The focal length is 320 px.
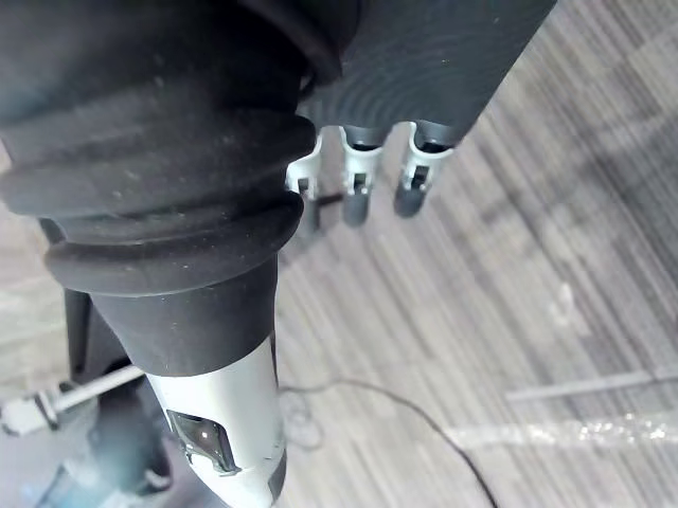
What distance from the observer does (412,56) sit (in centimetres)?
6.5

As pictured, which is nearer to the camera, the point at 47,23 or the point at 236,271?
the point at 47,23

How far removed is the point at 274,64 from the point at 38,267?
1.686ft

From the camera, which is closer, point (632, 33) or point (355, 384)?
point (632, 33)

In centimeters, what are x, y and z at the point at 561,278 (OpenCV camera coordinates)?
(42.8, 2.2, 59.8)

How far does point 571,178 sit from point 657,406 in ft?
1.417

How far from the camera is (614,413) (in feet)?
1.995

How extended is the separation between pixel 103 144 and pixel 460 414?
98.4cm

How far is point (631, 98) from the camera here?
0.464 m

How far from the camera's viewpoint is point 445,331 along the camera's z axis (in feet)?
2.650

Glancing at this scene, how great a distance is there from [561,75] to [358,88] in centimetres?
62.7

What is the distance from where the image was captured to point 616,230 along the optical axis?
523 millimetres

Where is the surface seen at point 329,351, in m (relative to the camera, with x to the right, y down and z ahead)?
(-0.003, 0.306, 1.155)

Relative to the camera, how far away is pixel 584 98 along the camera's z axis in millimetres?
502

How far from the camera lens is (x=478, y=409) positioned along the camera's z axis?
0.814 meters

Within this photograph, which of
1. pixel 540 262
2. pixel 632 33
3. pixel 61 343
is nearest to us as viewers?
pixel 632 33

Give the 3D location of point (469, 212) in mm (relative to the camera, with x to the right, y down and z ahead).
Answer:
(292, -115, 676)

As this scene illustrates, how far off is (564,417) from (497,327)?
224 mm

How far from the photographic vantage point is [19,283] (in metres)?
0.396

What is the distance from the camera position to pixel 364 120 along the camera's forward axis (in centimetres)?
9.4

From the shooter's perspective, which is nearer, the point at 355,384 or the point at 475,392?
the point at 475,392

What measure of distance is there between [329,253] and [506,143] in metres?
0.554

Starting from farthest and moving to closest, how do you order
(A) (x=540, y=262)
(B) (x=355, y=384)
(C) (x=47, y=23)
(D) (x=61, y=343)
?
1. (B) (x=355, y=384)
2. (D) (x=61, y=343)
3. (A) (x=540, y=262)
4. (C) (x=47, y=23)
